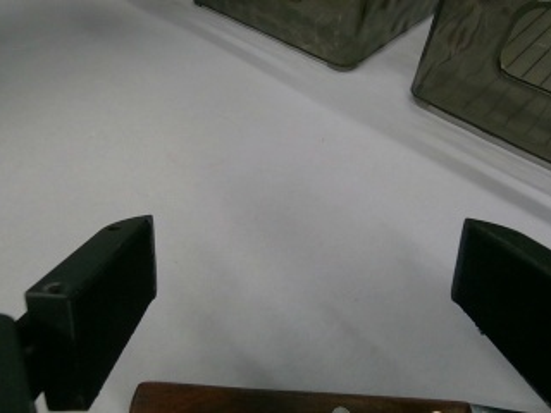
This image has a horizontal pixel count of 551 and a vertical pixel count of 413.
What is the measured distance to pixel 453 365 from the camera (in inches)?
4.80

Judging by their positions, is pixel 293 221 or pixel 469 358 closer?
pixel 469 358

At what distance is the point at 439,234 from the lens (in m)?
0.15

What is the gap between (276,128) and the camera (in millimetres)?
193

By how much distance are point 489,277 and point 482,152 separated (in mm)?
118

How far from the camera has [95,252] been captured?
7.3 centimetres

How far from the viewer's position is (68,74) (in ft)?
0.76

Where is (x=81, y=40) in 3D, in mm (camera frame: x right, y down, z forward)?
(-135, -116, 255)

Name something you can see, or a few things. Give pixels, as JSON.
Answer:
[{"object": "brown wooden handle", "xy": [298, 400]}]

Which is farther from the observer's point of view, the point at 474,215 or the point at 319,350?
the point at 474,215

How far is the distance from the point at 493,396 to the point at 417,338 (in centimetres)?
2.6

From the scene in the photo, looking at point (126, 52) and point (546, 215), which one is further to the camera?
point (126, 52)

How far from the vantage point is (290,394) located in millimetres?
110

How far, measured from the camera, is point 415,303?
13.5 centimetres

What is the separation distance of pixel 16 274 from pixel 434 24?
8.19 inches

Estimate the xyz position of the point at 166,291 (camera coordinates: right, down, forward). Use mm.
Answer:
(-41, 32, 139)

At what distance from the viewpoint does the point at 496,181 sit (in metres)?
0.17

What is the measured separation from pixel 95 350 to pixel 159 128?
5.89 inches
